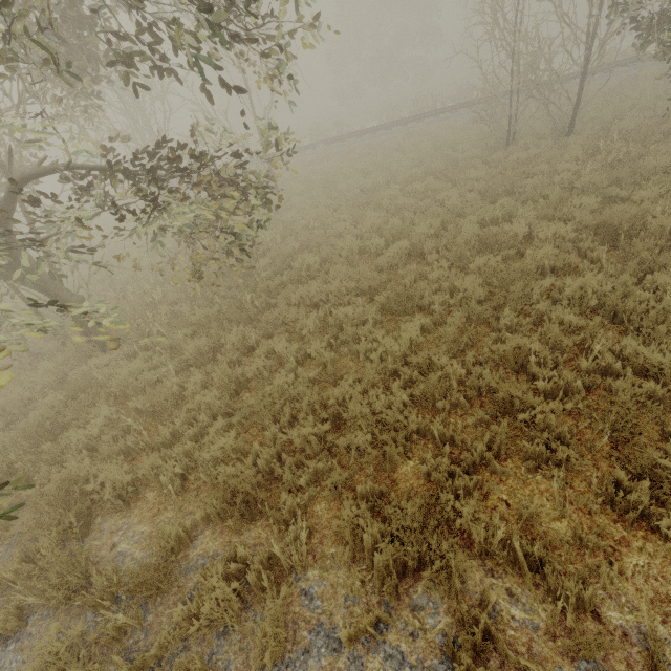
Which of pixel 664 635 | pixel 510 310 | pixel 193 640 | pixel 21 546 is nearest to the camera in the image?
pixel 664 635

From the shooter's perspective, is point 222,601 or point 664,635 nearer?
point 664,635

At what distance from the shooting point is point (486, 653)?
102 inches

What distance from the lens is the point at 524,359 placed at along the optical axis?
462 cm

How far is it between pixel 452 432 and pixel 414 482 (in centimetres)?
75

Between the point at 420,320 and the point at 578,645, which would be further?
the point at 420,320

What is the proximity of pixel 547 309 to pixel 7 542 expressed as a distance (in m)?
8.32

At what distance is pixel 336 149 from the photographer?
71.6 ft

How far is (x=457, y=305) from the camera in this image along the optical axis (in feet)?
19.2

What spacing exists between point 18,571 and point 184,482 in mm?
1878

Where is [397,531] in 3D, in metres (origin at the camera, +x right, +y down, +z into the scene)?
(0.62, 1.95, 3.35)

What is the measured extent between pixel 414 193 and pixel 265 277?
6.03 meters

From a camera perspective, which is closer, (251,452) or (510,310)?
(251,452)

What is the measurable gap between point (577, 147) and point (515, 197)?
3.17m

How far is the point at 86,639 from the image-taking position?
3055mm

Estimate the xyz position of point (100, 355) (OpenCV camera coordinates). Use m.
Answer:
(-5.21, 0.45, 7.42)

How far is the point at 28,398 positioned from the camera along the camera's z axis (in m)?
7.29

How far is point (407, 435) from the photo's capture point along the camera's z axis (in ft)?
14.0

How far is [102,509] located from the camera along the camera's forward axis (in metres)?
4.68

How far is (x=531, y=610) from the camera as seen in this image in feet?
9.05

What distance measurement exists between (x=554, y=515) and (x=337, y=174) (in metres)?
16.6

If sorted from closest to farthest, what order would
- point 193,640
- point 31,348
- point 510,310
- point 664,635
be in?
point 664,635
point 193,640
point 510,310
point 31,348

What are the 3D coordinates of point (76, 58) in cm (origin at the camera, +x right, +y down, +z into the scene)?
(-518, -554, 670)
